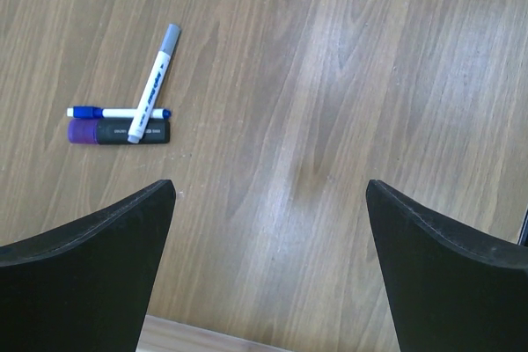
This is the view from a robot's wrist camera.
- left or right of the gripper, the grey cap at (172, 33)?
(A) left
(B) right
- (A)
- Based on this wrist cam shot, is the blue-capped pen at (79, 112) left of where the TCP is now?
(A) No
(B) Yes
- (B)
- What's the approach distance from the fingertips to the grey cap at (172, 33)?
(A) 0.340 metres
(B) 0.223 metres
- (B)
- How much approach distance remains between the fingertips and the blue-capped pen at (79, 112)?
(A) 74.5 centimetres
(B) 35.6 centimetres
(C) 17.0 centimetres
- (C)
